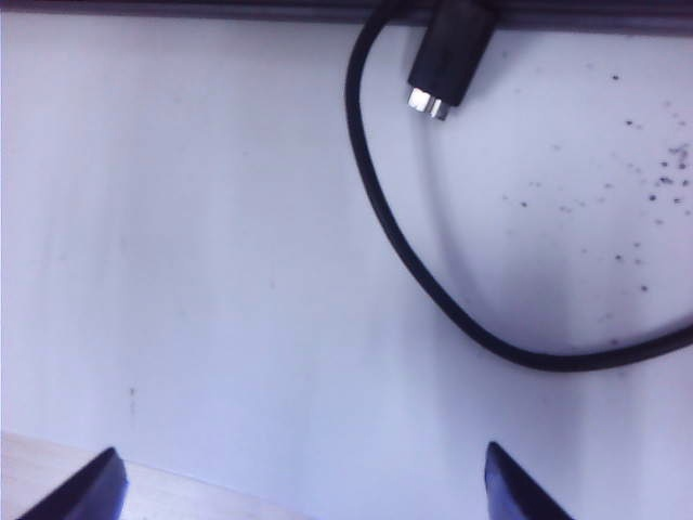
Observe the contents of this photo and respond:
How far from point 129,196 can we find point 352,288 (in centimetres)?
9.0

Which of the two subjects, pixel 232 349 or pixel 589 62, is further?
pixel 232 349

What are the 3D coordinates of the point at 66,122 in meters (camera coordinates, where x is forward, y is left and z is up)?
(0.188, 0.109, 0.051)

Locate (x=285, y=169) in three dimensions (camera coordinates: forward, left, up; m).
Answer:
(0.162, 0.022, 0.029)

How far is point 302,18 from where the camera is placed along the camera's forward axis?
0.521ft

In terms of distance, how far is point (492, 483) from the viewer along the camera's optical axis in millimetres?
92

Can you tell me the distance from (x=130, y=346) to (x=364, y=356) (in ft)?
0.277

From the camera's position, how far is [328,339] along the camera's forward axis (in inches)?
6.06

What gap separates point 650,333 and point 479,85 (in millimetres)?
84

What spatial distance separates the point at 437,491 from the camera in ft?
0.466

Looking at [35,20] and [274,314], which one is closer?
[274,314]

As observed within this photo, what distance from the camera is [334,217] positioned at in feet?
0.513

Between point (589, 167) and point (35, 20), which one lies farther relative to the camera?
point (35, 20)

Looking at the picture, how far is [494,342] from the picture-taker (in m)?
0.140

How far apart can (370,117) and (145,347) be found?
109mm

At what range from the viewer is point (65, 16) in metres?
0.192

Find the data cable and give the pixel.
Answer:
(410,249)

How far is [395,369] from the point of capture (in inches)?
5.81
